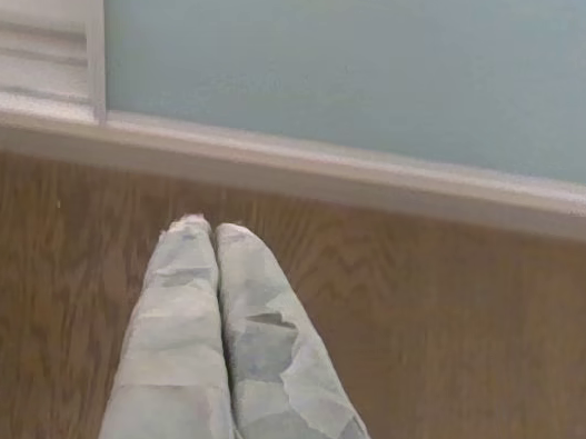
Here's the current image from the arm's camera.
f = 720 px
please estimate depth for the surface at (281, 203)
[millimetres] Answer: Around 718 millimetres.
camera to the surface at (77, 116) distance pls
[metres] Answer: I'd say 0.632 metres.
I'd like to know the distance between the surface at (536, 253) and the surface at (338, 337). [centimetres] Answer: About 22.0 centimetres apart.
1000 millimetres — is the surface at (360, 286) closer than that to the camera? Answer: yes
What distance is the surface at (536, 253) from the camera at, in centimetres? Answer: 76.3 centimetres, roughly.
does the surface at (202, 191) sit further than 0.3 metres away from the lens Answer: yes
